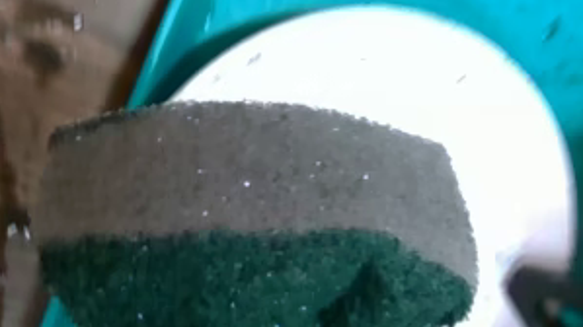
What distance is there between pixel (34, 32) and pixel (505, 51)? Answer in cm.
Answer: I'd say 17.3 centimetres.
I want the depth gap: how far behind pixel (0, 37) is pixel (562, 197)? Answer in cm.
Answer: 6.6 centimetres more distance.
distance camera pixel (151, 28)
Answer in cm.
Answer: Depth: 21.2 centimetres.
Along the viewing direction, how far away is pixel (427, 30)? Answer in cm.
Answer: About 23.2 centimetres.
